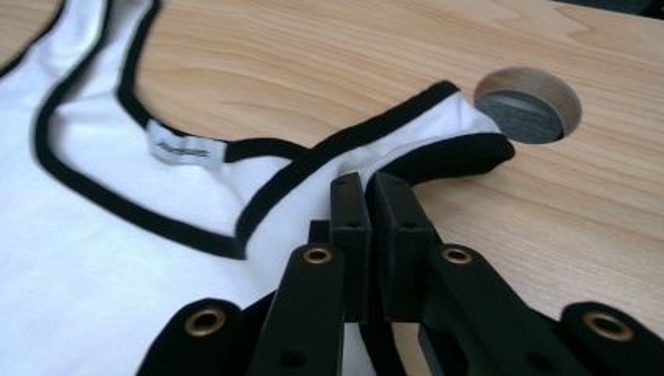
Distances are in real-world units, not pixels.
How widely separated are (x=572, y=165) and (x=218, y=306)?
0.16 m

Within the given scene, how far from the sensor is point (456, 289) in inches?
2.42

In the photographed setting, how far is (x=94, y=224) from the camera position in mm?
159

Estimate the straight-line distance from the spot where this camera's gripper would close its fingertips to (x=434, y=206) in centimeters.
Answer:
5.0

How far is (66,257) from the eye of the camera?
152 millimetres

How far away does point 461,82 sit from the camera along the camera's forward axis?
0.18 m

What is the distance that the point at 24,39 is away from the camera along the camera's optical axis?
0.24 m

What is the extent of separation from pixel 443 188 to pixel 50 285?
17.7cm

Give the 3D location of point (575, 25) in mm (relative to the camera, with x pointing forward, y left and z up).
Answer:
(191, -138, 91)

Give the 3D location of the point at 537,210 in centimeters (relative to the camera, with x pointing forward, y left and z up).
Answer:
(14.2, -8.7, -1.0)

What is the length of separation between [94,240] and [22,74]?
14.6 cm

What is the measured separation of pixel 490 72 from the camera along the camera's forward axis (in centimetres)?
18.0

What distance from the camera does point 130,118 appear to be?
0.623 ft

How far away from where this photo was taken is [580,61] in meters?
0.18

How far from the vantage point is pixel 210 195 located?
161 millimetres

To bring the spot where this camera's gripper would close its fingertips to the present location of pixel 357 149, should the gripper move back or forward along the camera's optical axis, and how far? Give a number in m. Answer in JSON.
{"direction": "forward", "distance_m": 0.038}

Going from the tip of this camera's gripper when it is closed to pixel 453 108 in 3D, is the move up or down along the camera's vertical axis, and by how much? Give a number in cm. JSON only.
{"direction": "up", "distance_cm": 4.4}

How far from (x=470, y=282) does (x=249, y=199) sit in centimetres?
11.3

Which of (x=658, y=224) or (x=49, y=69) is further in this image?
(x=49, y=69)

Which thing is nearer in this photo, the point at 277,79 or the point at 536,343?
the point at 536,343

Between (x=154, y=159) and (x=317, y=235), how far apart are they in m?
0.12

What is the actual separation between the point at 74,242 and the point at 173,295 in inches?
2.31

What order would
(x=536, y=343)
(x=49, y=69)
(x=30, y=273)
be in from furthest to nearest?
(x=49, y=69) → (x=30, y=273) → (x=536, y=343)

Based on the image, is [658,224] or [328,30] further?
[328,30]

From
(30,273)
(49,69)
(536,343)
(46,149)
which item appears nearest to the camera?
(536,343)

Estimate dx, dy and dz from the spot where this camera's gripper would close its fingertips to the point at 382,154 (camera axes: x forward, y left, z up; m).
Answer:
(0.035, -0.013, 0.021)

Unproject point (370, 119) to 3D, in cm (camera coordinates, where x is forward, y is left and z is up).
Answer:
(16.8, -1.9, 3.3)
